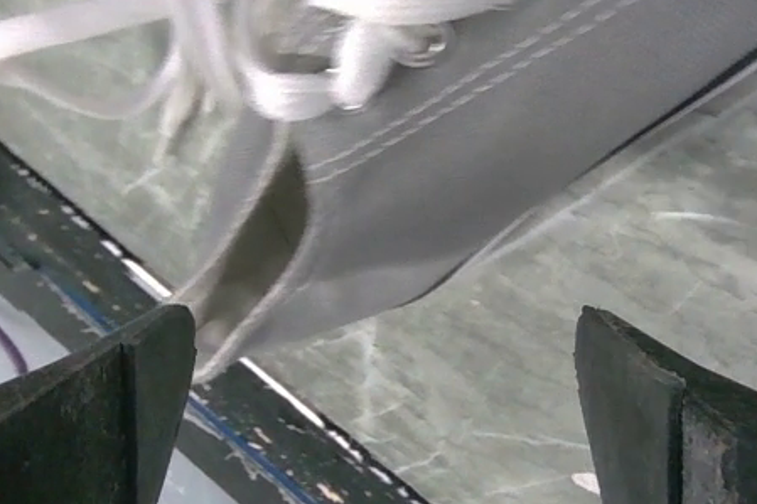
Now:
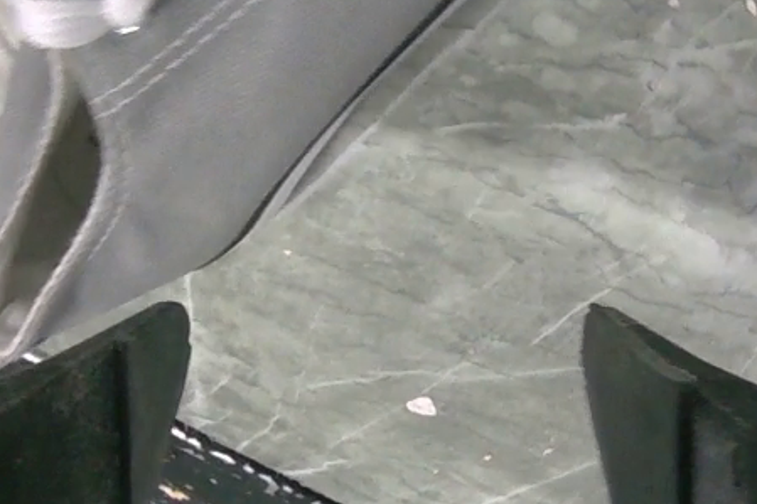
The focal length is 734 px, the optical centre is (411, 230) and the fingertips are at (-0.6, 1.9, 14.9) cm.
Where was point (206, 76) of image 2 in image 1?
[423, 154]
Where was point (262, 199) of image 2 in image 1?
[457, 263]
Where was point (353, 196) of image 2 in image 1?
[552, 262]
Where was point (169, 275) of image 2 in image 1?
[360, 315]
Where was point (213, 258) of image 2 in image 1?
[402, 303]
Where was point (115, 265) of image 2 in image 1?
[311, 306]
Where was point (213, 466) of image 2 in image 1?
[369, 480]
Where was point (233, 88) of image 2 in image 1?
[448, 166]
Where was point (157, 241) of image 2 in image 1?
[353, 291]
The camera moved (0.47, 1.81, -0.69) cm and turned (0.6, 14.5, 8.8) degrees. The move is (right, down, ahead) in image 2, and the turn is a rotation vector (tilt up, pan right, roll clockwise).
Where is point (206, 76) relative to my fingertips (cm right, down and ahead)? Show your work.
In image 1: (423, 154)
Lens distortion: small
With the camera's turn undone = (423, 154) rotated by (-0.6, -14.5, -8.8) degrees = (223, 173)
Disparity in y = 173 − 76 = 97 px
Pixels from centre = 173 − 230 = -57 px
Depth = (focal length × move down − pixels from centre × move ahead) ÷ disparity = (734 × 1.81 − (-57) × (-0.69)) ÷ 97 = (1328.54 − 39.33) ÷ 97 = 1289.21 ÷ 97 = 13.3 cm
Right of the camera = (x − centre x) × depth ÷ focal length = (206 − 411) × 13.3 ÷ 734 = -3.7 cm
Down from the camera = (y − centre y) × depth ÷ focal length = (76 − 230) × 13.3 ÷ 734 = -2.8 cm
From the fingertips = (right, down, depth) − fingertips = (-3.7, -2.8, 13.3) − (-0.6, 1.9, 14.9) = (-3.1, -4.7, -1.6) cm
Between the fingers? no
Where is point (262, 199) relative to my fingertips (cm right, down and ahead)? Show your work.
In image 1: (457, 263)
Lens distortion: small
With the camera's turn undone = (457, 263) rotated by (-0.6, -14.5, -8.8) degrees = (275, 278)
Disparity in y = 278 − 199 = 79 px
Pixels from centre = 278 − 230 = 48 px
Depth = (focal length × move down − pixels from centre × move ahead) ÷ disparity = (734 × 1.81 − 48 × (-0.69)) ÷ 79 = (1328.54 − (-33.12)) ÷ 79 = 1361.66 ÷ 79 = 17.2 cm
Right of the camera = (x − centre x) × depth ÷ focal length = (262 − 411) × 17.2 ÷ 734 = -3.5 cm
Down from the camera = (y − centre y) × depth ÷ focal length = (199 − 230) × 17.2 ÷ 734 = -0.7 cm
From the fingertips = (right, down, depth) − fingertips = (-3.5, -0.7, 17.2) − (-0.6, 1.9, 14.9) = (-2.9, -2.6, 2.3) cm
Between the fingers? no
